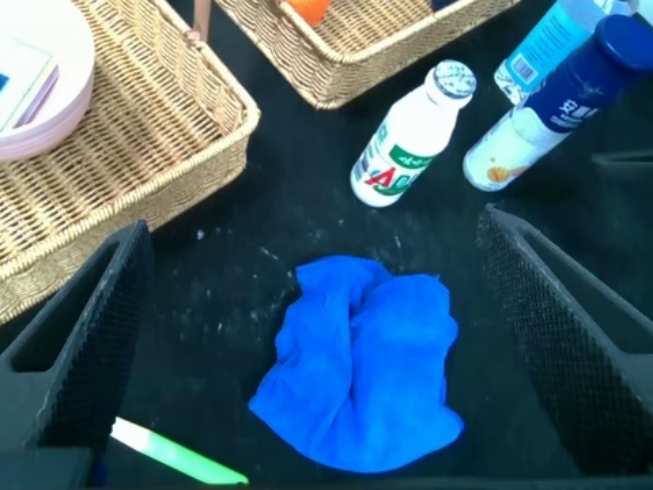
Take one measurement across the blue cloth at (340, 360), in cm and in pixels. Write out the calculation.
Real size ~ 12.3 cm
Edges: (276, 343), (445, 389)
Size in the image = sqrt((445 - 276)**2 + (389 - 343)**2) = 175 px
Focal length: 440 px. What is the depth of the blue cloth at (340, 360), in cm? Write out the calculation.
Distance from the camera = focal length * real size / size in the image = 440 * 12.3 / 175 = 30.9 cm
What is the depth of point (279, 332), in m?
0.326
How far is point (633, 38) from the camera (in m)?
0.302
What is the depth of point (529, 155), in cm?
38.8
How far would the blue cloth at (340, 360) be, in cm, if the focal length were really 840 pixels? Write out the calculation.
Distance from the camera = focal length * real size / size in the image = 840 * 12.3 / 175 = 59.0 cm
